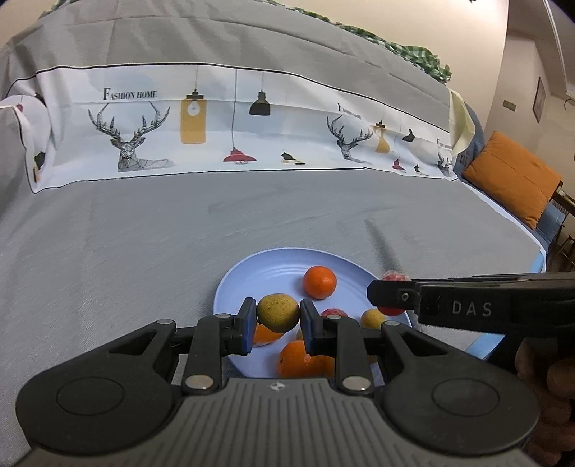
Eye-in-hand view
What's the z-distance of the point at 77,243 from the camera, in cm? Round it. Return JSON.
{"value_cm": 27}
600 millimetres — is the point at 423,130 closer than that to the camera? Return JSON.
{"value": false}
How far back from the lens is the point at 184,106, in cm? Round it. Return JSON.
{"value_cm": 54}
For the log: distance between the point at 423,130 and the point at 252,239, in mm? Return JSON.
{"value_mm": 952}
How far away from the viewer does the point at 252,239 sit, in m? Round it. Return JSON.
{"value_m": 0.36}
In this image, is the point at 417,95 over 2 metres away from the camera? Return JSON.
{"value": false}
